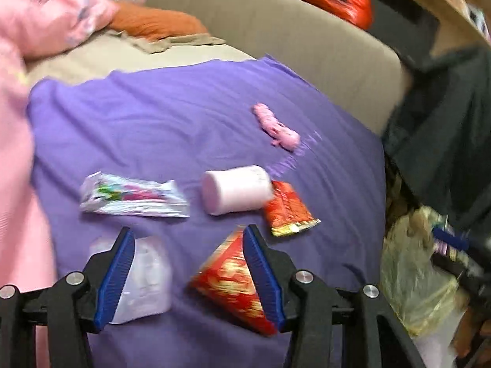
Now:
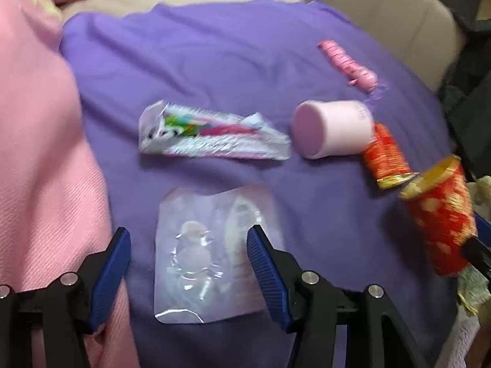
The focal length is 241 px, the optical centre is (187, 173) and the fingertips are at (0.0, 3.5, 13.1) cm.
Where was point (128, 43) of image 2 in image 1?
[81, 115]
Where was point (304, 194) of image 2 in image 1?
[200, 242]
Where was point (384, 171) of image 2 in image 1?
[279, 222]
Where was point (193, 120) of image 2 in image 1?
[118, 188]
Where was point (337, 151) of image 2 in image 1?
[236, 209]
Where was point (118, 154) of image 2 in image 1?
[65, 210]
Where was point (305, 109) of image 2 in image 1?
[208, 177]
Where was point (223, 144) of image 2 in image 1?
[138, 206]
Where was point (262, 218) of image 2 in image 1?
[159, 259]
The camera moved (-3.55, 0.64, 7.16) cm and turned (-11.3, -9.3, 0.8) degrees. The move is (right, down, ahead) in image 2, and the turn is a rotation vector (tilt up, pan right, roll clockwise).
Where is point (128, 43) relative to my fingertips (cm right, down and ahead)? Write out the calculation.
In image 1: (81, 115)
Lens distortion: too large to triangulate
Depth ≈ 25.0 cm
Right of the camera ≈ -7.0 cm
Down from the camera ≈ -15.5 cm
Offset = (right, down, depth) - fingertips = (-7.0, -15.5, 25.0) - (0.0, 3.5, 13.1) = (-7.0, -19.0, 11.9) cm
Would the fingertips close on that exact spot? no
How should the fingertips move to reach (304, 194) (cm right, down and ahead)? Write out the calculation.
In image 1: (200, 242)
Lens distortion: too large to triangulate
Depth ≈ 16.7 cm
Right of the camera ≈ 8.9 cm
Down from the camera ≈ 1.6 cm
Offset = (right, down, depth) - fingertips = (8.9, 1.6, 16.7) - (0.0, 3.5, 13.1) = (8.9, -1.9, 3.6) cm
Would the fingertips close on that exact spot? no
